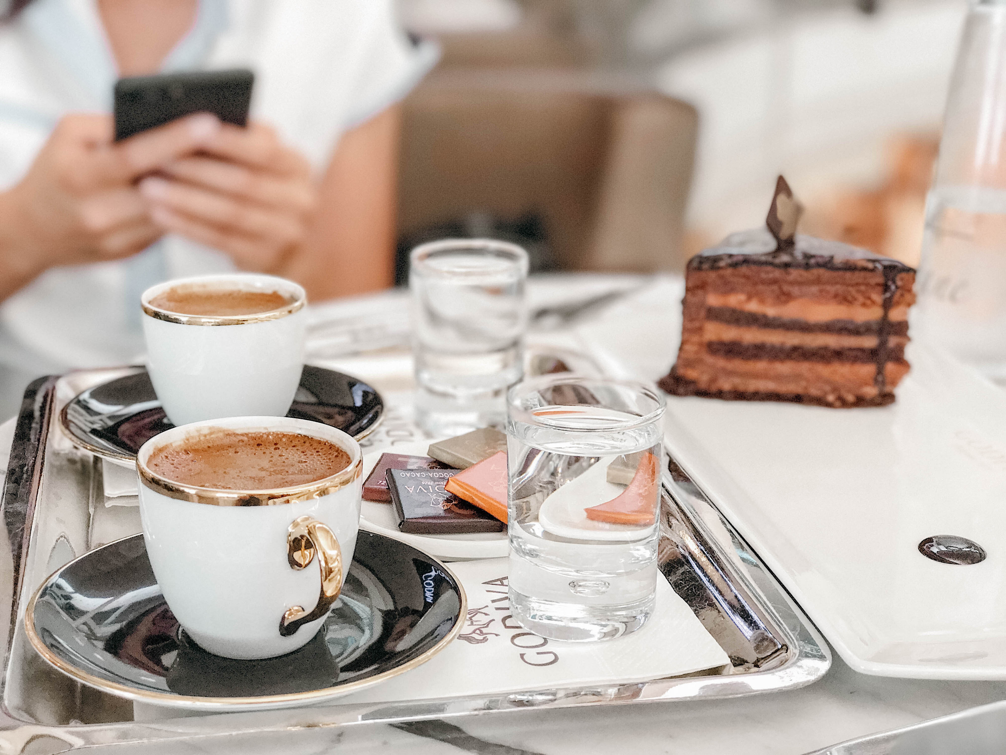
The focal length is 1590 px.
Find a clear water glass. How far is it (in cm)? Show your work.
Position in the image: (584, 505)
Edges: (582, 640), (586, 379)
Size in pixels = sqrt((586 - 582)**2 + (640 - 379)**2) = 261 px
Real size ~ 7.8 cm
Depth = focal length * real size / size in pixels = 1590 * 7.8 / 261 = 47.5 cm
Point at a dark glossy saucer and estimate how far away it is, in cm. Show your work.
Position in the image: (175, 671)
Edges: (30, 637), (462, 622)
Size in pixels = sqrt((462 - 30)**2 + (637 - 622)**2) = 432 px
Real size ~ 12.2 cm
Depth = focal length * real size / size in pixels = 1590 * 12.2 / 432 = 44.9 cm
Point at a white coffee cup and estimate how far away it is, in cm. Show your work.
Position in the image: (252, 546)
Edges: (167, 602), (362, 467)
Size in pixels = sqrt((362 - 167)**2 + (602 - 467)**2) = 237 px
Real size ~ 6.6 cm
Depth = focal length * real size / size in pixels = 1590 * 6.6 / 237 = 44.3 cm
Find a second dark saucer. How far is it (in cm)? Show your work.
Position in the image: (144, 414)
Edges: (63, 420), (379, 399)
Size in pixels = sqrt((379 - 63)**2 + (420 - 399)**2) = 317 px
Real size ~ 12.2 cm
Depth = focal length * real size / size in pixels = 1590 * 12.2 / 317 = 61.2 cm
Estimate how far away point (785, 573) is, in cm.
51.1
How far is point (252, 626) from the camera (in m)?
0.441
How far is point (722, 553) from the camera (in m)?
0.527
